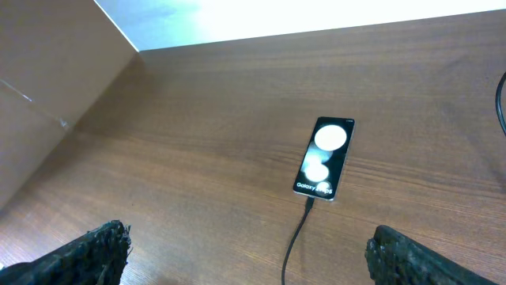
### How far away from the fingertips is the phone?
Approximately 37.1 centimetres.

